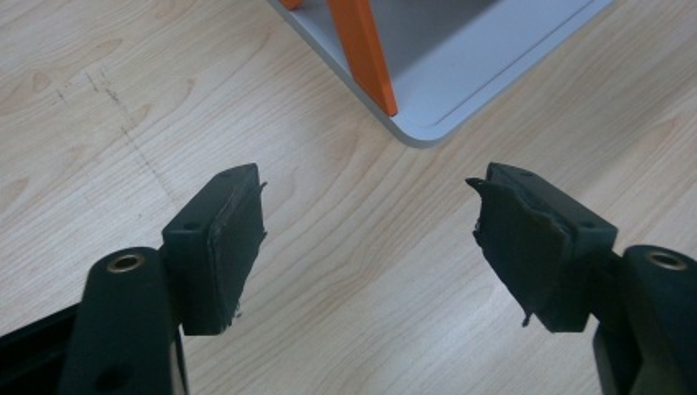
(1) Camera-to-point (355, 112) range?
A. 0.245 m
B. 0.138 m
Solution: A. 0.245 m
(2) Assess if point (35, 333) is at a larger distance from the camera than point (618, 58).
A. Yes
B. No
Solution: B. No
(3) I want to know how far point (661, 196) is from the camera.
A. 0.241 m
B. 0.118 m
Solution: A. 0.241 m
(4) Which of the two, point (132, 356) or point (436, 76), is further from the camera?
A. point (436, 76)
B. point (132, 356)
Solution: A. point (436, 76)
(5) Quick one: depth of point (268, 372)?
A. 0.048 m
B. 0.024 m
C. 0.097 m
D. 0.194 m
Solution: D. 0.194 m
